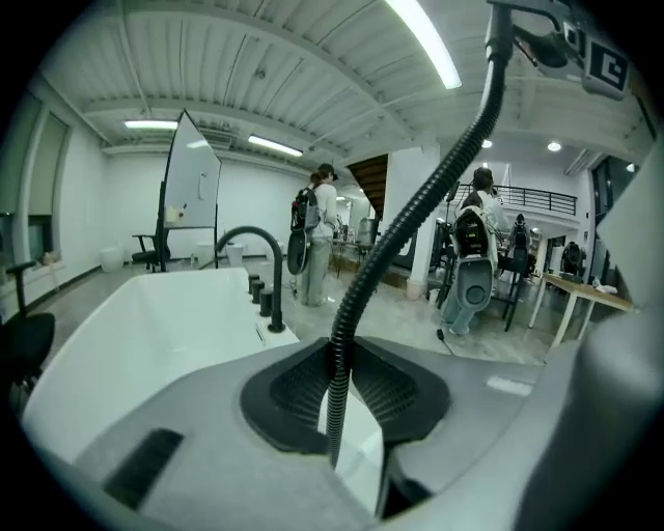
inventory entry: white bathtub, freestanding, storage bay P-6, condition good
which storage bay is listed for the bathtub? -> bay P-6
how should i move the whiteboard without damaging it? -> hold it by the frame and keep it upright
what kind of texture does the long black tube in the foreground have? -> ribbed, with rings along it
Which sits closer to the camera, the spot at pixel (x=292, y=341) or the spot at pixel (x=226, y=220), in this frame? -> The spot at pixel (x=292, y=341)
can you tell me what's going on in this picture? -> a fisheye view from a gripper or robot wrist shows a bright white workshop-like room with a bathtub, a whiteboard and a couple of people wearing backpack-style gear.
Need to know the nearer one: the spot at pixel (x=330, y=140) or the spot at pixel (x=470, y=342). -> The spot at pixel (x=470, y=342)
The black arched faucet seen at (x=276, y=278) and the spot at pixel (x=226, y=168): which is further from the camera? -> The spot at pixel (x=226, y=168)
How far is the spot at pixel (x=364, y=141) from me, looking through this camera? -> 2.87 metres
